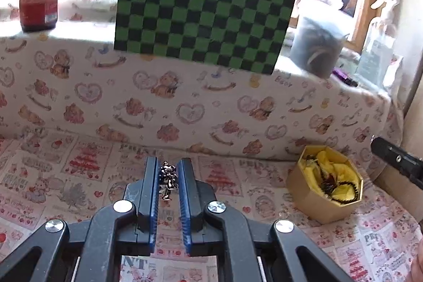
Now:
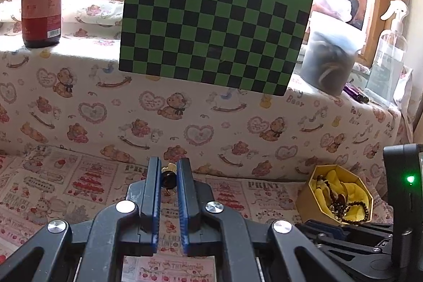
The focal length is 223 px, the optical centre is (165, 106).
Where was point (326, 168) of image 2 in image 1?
[315, 148]
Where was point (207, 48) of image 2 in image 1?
[197, 28]
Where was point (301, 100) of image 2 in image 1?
[289, 80]
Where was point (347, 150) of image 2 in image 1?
[337, 132]
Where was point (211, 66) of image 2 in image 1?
[201, 46]
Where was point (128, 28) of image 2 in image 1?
[123, 11]
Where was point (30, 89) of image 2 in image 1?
[28, 72]
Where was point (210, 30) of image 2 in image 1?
[200, 11]
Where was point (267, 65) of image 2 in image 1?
[255, 46]
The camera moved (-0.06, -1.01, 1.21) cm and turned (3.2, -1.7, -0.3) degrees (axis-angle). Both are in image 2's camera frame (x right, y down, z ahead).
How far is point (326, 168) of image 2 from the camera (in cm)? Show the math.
Same point in image 1: (315, 148)
Lens distortion: too large to triangulate
Depth by eye ≈ 27.0 cm
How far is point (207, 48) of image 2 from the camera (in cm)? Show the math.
Same point in image 1: (197, 28)
Lens distortion: too large to triangulate
Depth by eye ≈ 19.5 cm
